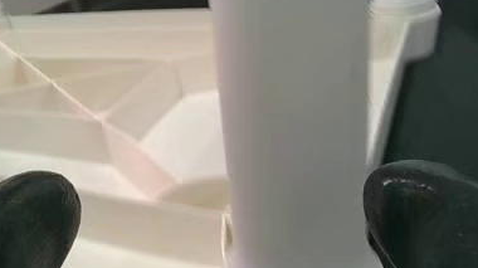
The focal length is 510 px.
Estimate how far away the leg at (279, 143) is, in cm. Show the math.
Actual size ≈ 3.4 cm
Opposite edges: (224, 146), (365, 139)
Apparent size = sqrt((365 - 224)^2 + (146 - 139)^2) = 141 px
Distance = focal length * actual size / apparent size = 510 * 3.4 / 141 = 12.3 cm
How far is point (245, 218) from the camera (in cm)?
13.5
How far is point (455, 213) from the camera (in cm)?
7.4
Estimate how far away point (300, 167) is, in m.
0.12
